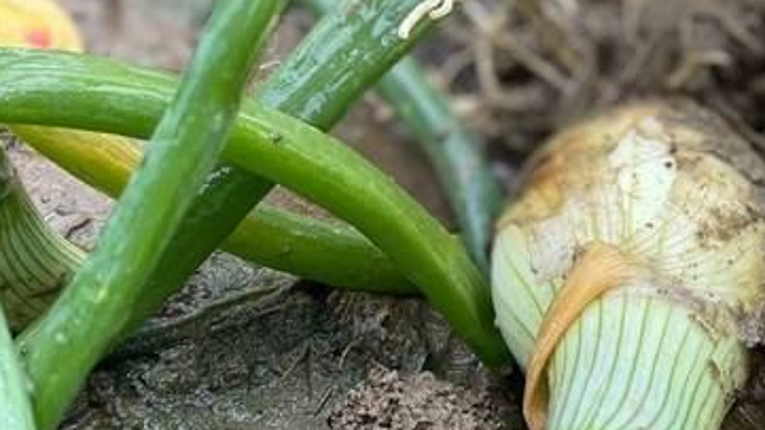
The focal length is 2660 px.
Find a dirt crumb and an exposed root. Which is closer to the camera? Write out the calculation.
Dirt crumb: pixel (414, 418), depth ≈ 53.2 cm
Exposed root: pixel (717, 49), depth ≈ 70.4 cm
Compare the depths: 53.2 < 70.4
Closer: dirt crumb
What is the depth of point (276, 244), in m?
0.55
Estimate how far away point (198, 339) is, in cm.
58.2
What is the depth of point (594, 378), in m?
0.51
